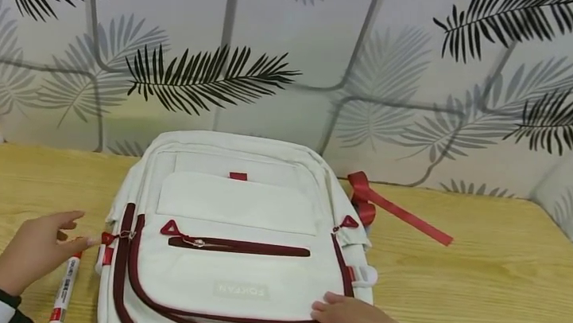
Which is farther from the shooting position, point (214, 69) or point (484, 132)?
point (484, 132)

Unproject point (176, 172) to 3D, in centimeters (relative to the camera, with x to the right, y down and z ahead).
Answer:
(-15.7, 1.8, 57.5)

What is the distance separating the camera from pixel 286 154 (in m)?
0.69

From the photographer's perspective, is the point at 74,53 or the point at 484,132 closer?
the point at 74,53

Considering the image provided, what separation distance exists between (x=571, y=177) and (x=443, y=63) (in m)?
0.35

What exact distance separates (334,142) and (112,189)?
389mm

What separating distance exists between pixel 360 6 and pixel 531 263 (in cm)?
50.6

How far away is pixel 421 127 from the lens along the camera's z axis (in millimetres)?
711

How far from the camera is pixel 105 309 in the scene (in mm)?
423

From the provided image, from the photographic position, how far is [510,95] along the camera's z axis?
2.216ft

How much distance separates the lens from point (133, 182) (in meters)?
0.56

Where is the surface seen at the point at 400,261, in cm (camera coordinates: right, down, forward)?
(16.2, 16.2, 66.8)

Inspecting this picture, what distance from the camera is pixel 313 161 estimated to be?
0.69m

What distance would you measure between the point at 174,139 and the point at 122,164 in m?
0.12

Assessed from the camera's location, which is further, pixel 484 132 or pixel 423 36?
pixel 484 132

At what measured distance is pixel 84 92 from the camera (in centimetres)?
61.6

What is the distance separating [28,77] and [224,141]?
0.34m

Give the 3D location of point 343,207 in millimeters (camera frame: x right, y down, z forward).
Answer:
(78, 71, 626)

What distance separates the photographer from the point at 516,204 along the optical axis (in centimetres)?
85.1

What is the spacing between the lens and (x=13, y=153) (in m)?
0.66

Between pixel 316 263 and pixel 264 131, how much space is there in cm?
30.2
